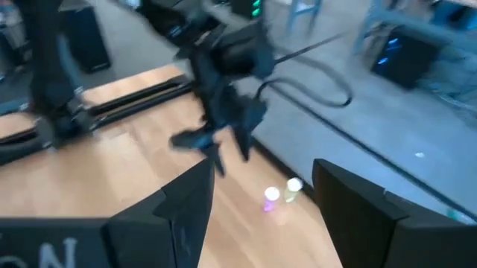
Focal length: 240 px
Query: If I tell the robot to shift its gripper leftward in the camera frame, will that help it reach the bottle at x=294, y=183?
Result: no
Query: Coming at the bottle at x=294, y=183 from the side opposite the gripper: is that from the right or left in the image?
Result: right
